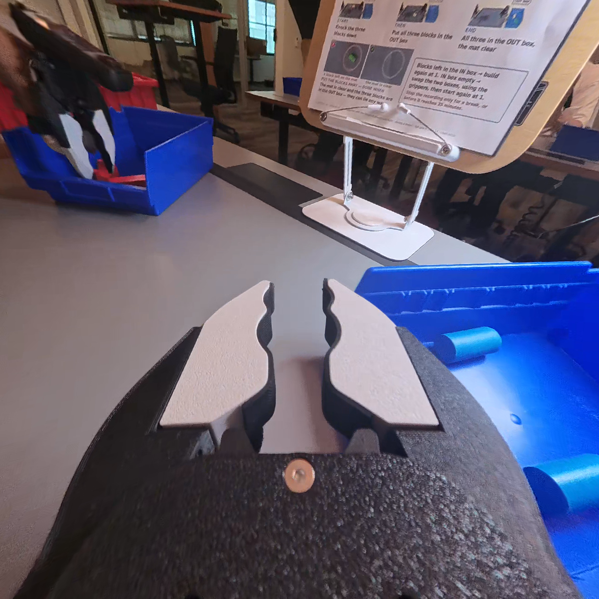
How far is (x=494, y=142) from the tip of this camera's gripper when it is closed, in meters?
0.32

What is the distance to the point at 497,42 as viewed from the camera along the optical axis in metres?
0.27

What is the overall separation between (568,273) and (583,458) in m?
0.17

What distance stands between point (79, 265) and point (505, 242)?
2476mm

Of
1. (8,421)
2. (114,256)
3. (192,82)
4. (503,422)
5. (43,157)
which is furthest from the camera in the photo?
(192,82)

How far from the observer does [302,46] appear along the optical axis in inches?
68.13

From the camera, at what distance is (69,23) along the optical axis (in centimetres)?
423.3

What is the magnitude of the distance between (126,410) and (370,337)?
0.08m

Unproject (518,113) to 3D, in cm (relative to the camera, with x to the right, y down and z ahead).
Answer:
(24.0, -20.4, 27.6)

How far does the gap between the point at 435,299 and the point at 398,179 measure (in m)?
1.90

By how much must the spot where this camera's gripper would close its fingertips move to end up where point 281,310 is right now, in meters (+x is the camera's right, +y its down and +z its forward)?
(-0.022, 0.022, 0.163)

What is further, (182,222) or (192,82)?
(192,82)

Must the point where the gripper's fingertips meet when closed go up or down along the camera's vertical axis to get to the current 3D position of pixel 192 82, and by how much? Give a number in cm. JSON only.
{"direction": "up", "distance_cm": 251.1}

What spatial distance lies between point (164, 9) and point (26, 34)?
3.12 meters

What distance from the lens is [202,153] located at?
1.772 ft

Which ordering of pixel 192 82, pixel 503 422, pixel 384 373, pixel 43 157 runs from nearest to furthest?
pixel 384 373 < pixel 503 422 < pixel 43 157 < pixel 192 82

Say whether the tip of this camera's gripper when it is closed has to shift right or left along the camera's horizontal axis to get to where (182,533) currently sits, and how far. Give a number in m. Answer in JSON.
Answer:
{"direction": "left", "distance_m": 0.020}

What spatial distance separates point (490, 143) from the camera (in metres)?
0.29

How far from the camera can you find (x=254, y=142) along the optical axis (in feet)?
11.46

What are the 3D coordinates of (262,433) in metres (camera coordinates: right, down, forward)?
(-0.030, 0.111, 0.207)

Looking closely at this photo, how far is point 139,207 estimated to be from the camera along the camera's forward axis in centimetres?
41.5

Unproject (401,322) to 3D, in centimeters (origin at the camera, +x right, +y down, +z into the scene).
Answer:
(10.5, 2.3, 25.7)

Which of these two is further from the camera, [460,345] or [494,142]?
[494,142]

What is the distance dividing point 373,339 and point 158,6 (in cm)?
354.6

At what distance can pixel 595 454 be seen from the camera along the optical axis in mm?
200

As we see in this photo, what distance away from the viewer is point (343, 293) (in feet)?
0.37

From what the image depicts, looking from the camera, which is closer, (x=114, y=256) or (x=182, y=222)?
(x=114, y=256)
